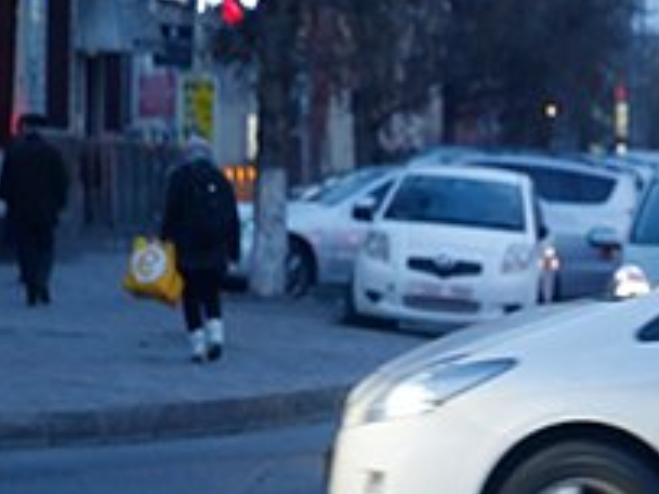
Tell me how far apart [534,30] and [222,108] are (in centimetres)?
765

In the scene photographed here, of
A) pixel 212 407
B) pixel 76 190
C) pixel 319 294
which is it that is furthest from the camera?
pixel 76 190

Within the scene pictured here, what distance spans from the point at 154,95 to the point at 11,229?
6343 millimetres

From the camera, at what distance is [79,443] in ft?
58.2

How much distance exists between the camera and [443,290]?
27.2 meters

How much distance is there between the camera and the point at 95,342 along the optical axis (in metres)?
23.7

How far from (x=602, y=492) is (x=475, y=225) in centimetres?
1842

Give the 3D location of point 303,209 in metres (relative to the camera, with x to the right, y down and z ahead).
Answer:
(-0.28, -0.40, 33.33)

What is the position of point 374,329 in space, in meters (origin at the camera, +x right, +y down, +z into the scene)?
(0.41, 0.74, 27.74)

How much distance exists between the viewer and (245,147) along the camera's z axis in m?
61.5

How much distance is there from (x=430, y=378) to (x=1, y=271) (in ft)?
82.2

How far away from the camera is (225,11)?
1323 inches

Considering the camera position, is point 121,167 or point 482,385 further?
point 121,167

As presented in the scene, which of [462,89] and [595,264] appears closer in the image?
[595,264]

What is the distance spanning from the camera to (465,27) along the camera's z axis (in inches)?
1963

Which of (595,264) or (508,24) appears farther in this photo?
(508,24)

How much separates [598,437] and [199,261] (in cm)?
1267

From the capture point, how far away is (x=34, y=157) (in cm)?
2929

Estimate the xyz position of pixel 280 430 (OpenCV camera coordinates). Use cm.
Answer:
(-29, 111, 1882)

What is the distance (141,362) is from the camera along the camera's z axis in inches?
865

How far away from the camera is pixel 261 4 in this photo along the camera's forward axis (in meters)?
33.2

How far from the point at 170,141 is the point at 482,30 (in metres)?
5.41

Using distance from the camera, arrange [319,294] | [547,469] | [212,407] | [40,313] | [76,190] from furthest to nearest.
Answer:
[76,190] → [319,294] → [40,313] → [212,407] → [547,469]
